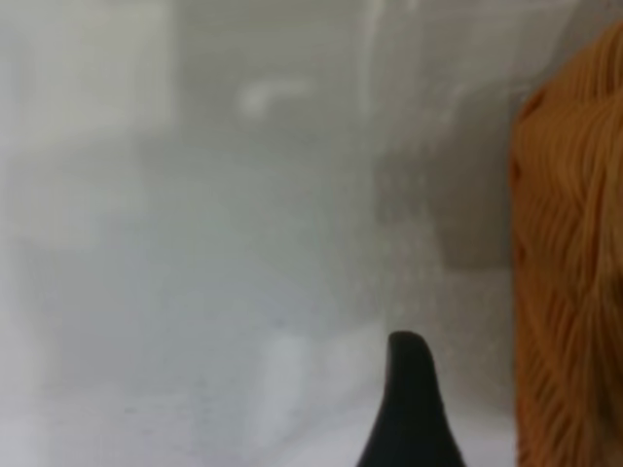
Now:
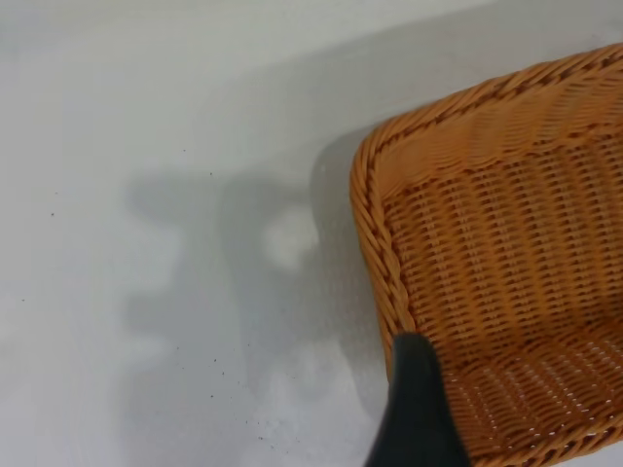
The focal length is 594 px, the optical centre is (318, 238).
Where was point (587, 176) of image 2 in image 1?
out of view
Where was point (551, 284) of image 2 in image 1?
out of view
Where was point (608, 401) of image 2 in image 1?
out of view
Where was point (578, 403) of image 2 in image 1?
out of view
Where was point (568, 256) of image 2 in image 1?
out of view
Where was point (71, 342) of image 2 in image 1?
out of view
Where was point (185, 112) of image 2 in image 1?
out of view
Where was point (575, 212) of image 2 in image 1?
out of view
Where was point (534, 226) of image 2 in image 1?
out of view
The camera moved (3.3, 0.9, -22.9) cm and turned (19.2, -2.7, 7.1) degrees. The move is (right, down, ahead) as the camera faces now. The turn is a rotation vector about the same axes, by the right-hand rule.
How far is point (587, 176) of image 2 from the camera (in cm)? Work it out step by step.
In image 1: out of view, so can't triangulate
Depth by eye ≈ 35.9 cm
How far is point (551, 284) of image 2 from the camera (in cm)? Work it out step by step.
In image 1: out of view, so can't triangulate
Depth by eye ≈ 35.6 cm
